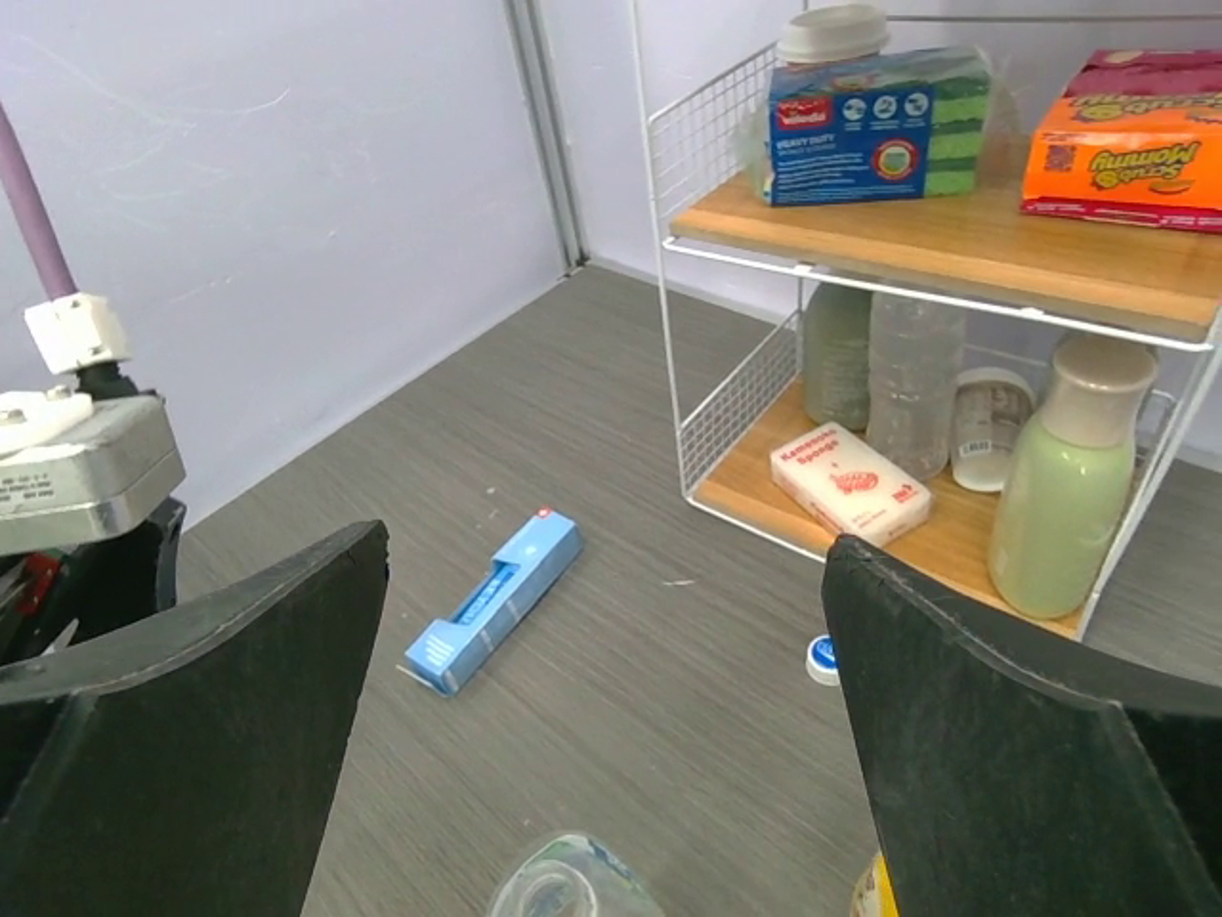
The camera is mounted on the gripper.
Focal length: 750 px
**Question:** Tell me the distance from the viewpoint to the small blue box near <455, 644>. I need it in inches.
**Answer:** 20.9 inches.

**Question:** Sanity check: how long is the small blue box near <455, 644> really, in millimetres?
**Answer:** 162 millimetres.

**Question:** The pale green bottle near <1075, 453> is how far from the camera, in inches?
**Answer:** 16.3 inches.

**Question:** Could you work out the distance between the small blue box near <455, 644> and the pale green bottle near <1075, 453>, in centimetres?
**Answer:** 41.1 centimetres.

